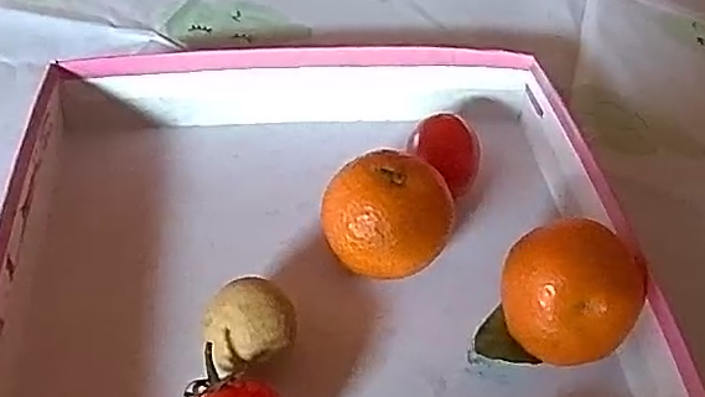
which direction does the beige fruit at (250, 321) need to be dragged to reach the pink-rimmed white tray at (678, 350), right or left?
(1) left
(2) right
2
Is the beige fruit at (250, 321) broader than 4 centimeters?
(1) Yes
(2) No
2
